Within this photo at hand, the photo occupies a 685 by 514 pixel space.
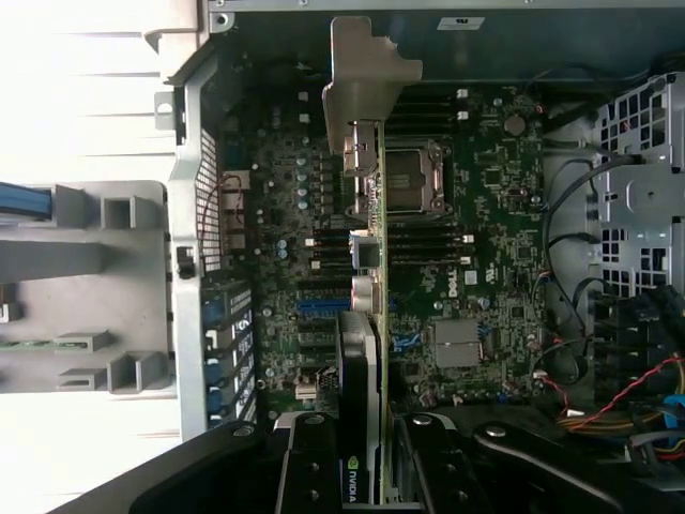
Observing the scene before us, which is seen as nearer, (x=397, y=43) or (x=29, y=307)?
(x=397, y=43)

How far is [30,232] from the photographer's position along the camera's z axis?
1.341ft

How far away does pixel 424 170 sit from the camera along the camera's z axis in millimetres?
400

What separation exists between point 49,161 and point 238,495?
443mm

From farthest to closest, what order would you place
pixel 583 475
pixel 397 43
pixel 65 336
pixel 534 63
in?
pixel 65 336 > pixel 534 63 > pixel 397 43 > pixel 583 475

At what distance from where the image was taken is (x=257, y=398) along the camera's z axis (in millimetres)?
406

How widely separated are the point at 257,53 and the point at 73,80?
0.720 feet

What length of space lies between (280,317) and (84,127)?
0.272 meters

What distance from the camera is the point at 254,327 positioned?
405mm

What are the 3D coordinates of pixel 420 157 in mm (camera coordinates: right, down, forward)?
(75, -99, 400)

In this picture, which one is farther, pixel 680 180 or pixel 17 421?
pixel 17 421

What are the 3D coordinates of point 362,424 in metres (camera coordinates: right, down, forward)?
(0.006, 0.051, 0.131)

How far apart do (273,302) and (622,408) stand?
307 mm

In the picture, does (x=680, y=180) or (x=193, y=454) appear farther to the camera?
(x=680, y=180)

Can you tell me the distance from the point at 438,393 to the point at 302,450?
13.71 inches

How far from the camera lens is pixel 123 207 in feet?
1.255

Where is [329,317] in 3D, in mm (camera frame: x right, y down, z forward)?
(-12, 53, 406)

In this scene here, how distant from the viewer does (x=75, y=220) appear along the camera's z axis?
1.305 ft

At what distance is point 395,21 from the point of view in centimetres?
28.4

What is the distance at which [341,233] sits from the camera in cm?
40.1

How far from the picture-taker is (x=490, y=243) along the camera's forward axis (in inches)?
16.13

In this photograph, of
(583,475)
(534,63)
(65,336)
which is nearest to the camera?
(583,475)

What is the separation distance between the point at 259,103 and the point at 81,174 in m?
0.192
